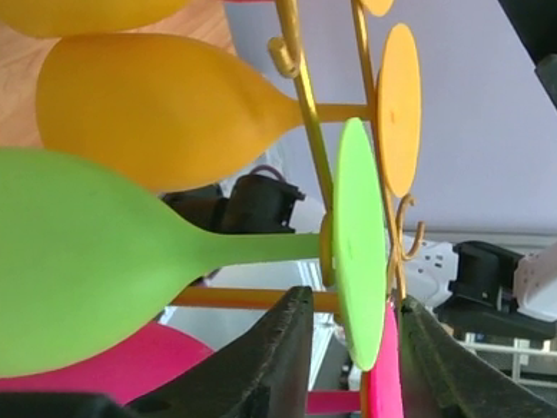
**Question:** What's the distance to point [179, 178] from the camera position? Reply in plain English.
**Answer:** Point [179, 178] sits 27.0 cm from the camera.

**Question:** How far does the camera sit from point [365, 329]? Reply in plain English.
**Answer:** Point [365, 329] sits 15.2 cm from the camera.

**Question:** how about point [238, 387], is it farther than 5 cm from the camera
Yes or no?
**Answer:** yes

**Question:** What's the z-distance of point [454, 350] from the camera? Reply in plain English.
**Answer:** The camera is separated from point [454, 350] by 9.4 cm.

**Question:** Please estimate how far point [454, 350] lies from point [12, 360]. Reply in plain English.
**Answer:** The Euclidean distance from point [454, 350] to point [12, 360] measures 14.4 cm.

